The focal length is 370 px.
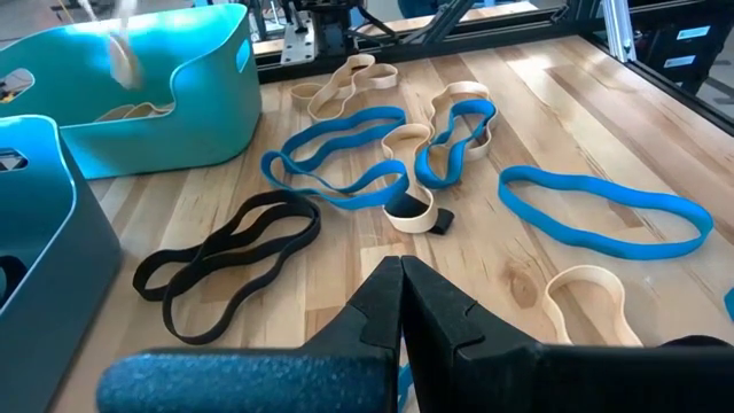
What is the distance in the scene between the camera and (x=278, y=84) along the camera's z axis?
21.38 inches

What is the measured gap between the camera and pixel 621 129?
1.227ft

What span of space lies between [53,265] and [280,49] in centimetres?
46.8

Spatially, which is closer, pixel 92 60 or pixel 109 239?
pixel 109 239

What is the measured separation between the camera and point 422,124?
1.320 feet

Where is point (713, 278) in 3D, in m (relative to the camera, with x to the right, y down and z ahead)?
(0.229, 0.046, 0.245)

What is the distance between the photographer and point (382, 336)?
0.199 ft

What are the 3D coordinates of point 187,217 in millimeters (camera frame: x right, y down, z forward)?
(-173, 7, 353)

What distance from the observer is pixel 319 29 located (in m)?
0.52

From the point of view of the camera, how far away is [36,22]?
159.46 inches

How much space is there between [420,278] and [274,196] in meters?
0.26

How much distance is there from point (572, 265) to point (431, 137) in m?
0.18

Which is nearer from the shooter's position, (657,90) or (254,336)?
(254,336)

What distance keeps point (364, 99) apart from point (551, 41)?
30.1cm

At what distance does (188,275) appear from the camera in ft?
0.93

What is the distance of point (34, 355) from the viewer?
0.22m

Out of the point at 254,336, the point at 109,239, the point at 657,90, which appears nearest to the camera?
the point at 254,336

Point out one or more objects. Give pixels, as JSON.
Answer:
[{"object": "black band", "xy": [224, 258]}]
